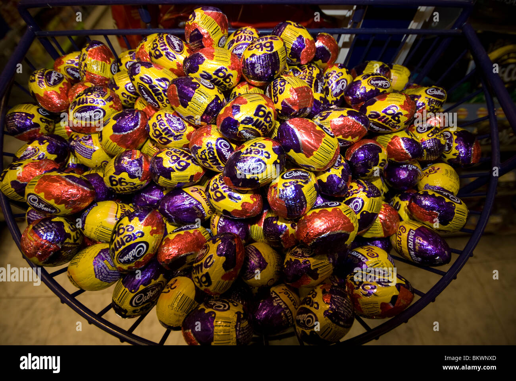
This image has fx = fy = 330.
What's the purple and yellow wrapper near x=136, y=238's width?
I'd say 4.1 centimetres.

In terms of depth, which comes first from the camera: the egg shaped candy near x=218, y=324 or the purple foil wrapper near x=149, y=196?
The egg shaped candy is closer.

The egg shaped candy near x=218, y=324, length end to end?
Estimated 5.4 centimetres.

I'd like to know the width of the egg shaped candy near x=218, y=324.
About 3.7 centimetres.

